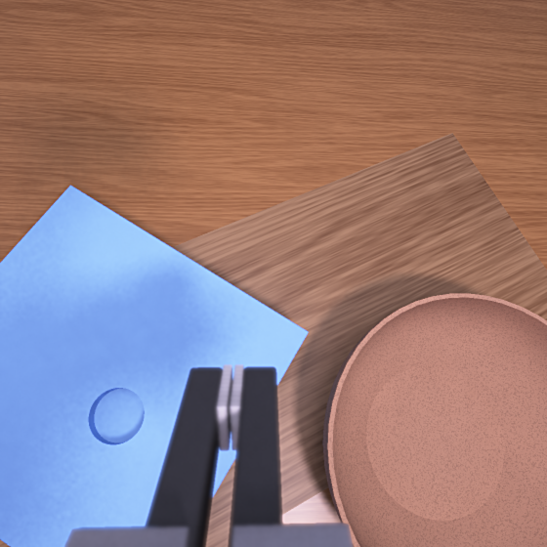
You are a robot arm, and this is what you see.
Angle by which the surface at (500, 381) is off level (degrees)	35
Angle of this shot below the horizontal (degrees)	72
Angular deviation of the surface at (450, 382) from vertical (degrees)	90
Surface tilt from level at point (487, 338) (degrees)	51
